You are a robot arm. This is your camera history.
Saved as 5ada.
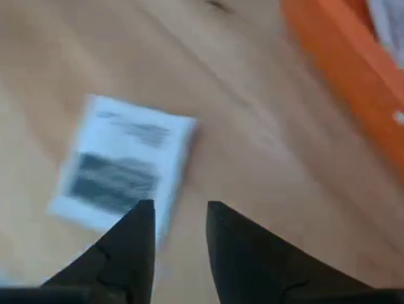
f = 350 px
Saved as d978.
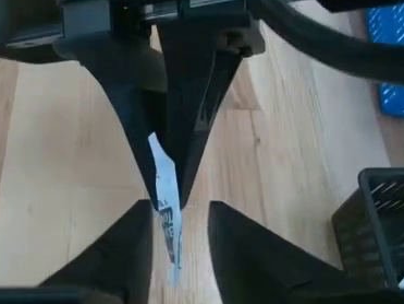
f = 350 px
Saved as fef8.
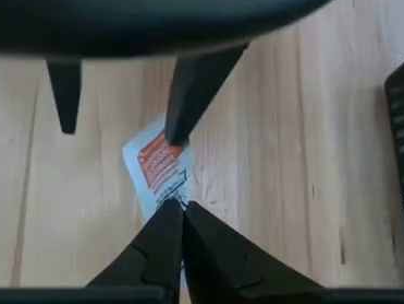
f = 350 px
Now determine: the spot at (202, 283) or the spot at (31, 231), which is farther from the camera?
the spot at (31, 231)

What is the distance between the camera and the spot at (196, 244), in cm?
8.3 centimeters

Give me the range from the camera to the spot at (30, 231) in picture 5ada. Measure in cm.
15.5 centimeters

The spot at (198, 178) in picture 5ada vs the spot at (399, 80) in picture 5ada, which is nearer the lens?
the spot at (399, 80) in picture 5ada

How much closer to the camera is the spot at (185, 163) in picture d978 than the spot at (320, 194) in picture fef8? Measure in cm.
2.5 centimeters

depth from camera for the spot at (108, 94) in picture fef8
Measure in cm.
14.7 centimeters

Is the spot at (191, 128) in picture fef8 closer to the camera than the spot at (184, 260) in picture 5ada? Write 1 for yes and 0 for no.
1

